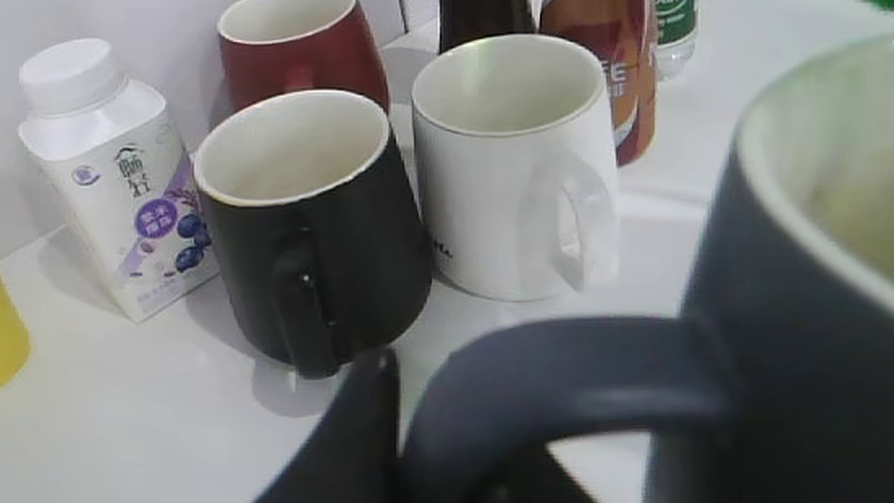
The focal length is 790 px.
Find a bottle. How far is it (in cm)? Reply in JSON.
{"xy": [101, 135], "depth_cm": 34.1}
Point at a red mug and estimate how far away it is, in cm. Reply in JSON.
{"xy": [324, 23], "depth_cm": 46.1}
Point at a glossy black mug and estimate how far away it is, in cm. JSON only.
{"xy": [320, 240], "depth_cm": 30.0}
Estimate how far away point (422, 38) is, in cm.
59.6
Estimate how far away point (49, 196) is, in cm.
45.7
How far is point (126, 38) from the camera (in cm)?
45.8
